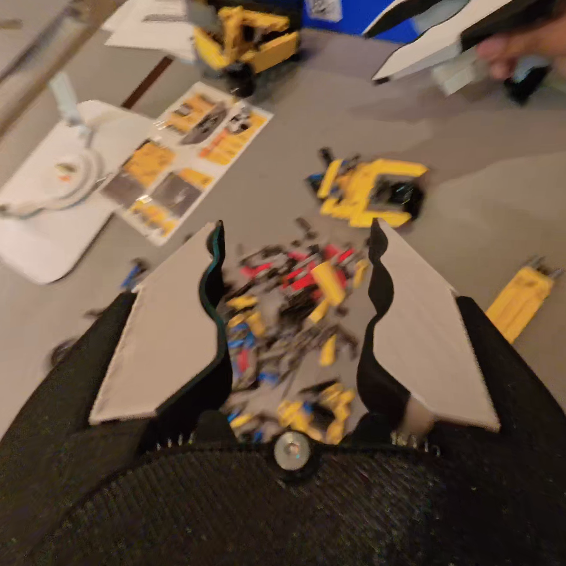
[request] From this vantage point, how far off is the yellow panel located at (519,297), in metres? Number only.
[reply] 0.23
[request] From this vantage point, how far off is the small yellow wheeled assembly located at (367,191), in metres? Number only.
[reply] 0.27
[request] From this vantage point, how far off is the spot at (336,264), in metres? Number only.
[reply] 0.27
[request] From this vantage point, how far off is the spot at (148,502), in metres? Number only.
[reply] 0.05
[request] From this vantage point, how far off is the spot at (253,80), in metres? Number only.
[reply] 0.30
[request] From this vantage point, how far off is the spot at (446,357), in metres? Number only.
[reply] 0.07
